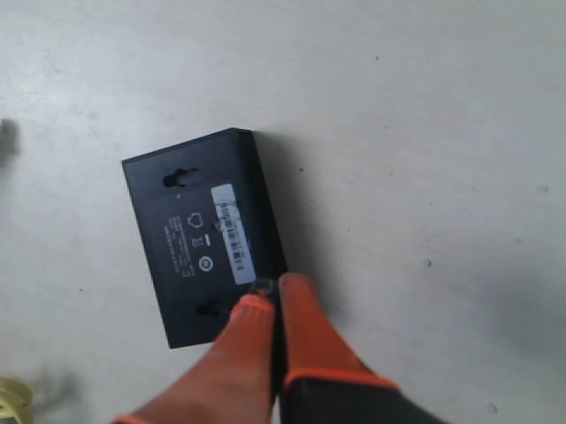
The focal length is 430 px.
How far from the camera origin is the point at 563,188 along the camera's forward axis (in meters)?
0.164

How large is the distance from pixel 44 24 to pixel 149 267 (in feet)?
0.439

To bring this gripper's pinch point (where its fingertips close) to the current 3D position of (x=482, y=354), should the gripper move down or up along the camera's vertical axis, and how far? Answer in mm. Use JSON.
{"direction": "down", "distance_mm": 33}

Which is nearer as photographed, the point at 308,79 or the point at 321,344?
the point at 321,344

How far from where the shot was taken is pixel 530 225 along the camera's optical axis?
0.167m

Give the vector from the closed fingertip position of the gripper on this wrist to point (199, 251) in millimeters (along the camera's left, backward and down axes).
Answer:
(33, -56, -8)

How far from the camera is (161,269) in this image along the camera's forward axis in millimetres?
182

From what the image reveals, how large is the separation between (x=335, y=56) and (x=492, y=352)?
0.135 m

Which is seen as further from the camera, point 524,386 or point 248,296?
point 524,386

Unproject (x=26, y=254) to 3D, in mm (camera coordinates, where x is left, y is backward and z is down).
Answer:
(134, -230, 32)

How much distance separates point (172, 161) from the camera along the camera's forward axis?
0.579 feet

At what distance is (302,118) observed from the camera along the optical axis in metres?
0.186

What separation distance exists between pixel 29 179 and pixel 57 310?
69 mm

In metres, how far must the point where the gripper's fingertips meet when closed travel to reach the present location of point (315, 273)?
0.072

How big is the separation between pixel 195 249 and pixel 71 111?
0.100 m

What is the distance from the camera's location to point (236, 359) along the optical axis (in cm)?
7.7

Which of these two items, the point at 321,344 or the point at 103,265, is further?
the point at 103,265

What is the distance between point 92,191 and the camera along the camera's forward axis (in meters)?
0.216

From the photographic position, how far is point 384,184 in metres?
0.179

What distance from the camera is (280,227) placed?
0.192m

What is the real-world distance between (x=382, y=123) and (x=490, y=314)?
8.7 cm

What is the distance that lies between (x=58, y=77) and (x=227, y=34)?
3.55 inches

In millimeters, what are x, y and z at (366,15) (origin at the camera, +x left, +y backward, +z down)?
(-34, -176, -72)

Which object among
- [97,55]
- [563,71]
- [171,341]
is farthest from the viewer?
[97,55]

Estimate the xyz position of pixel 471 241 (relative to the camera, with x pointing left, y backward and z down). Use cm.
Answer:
(-7.5, -17.2, 1.9)

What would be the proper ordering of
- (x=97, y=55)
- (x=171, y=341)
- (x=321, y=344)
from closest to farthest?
1. (x=321, y=344)
2. (x=171, y=341)
3. (x=97, y=55)

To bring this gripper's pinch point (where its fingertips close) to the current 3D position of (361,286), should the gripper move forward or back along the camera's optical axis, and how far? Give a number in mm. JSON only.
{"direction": "forward", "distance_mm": 66}
